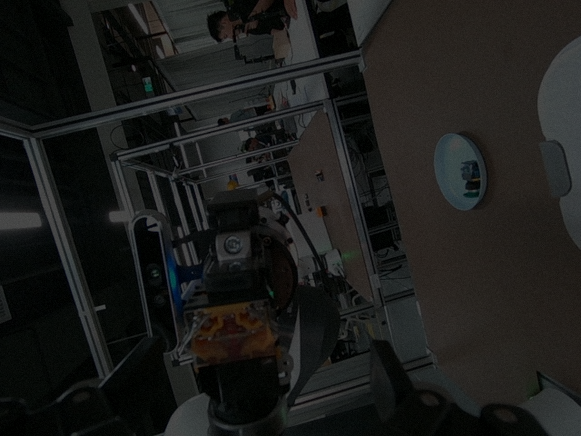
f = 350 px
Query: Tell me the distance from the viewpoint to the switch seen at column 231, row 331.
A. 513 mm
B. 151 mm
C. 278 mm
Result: B.
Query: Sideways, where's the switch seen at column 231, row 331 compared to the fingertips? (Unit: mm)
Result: left by 15 mm
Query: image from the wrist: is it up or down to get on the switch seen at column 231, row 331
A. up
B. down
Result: A.
